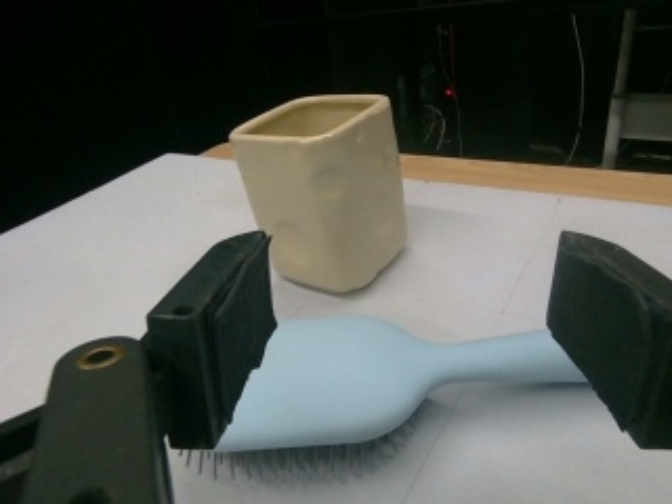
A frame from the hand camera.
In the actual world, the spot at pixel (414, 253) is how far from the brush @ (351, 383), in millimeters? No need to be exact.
156
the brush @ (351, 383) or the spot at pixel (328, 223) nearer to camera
brush @ (351, 383)
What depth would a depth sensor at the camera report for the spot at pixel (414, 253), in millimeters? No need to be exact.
322
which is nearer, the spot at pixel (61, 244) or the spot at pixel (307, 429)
spot at pixel (307, 429)
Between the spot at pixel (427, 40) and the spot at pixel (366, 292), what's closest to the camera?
spot at pixel (366, 292)
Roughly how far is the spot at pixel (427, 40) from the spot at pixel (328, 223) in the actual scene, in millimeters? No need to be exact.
1743
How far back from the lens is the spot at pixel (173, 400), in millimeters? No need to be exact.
75
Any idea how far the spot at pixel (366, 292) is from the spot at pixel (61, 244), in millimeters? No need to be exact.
321
